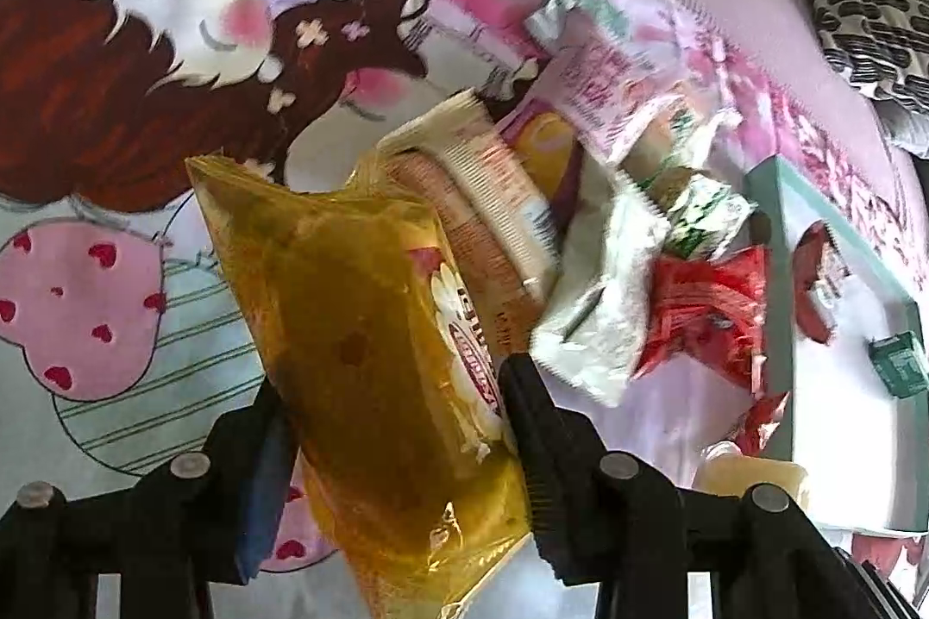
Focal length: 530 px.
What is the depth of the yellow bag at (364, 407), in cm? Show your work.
Real span: about 4.1 cm
Edges: (295, 434), (490, 360)
Span in the image = sqrt((490 - 295)^2 + (434 - 360)^2) = 209 px
Distance from the camera = focal length * real span / span in the image = 530 * 4.1 / 209 = 10.4 cm
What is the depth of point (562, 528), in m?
0.07
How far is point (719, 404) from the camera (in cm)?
21.9
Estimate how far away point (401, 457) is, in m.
0.09
